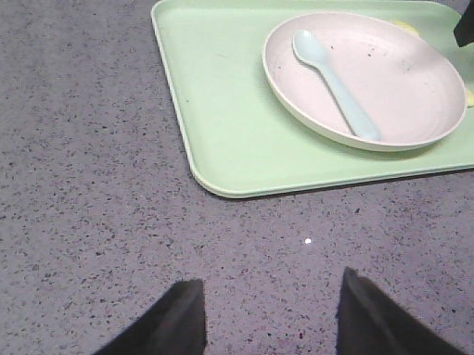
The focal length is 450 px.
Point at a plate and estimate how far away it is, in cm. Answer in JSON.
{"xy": [407, 87], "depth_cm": 46.6}
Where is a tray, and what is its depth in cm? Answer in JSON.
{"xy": [249, 148], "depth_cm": 37.9}
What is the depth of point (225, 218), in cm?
33.5
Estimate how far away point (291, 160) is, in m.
0.380
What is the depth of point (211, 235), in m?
0.323
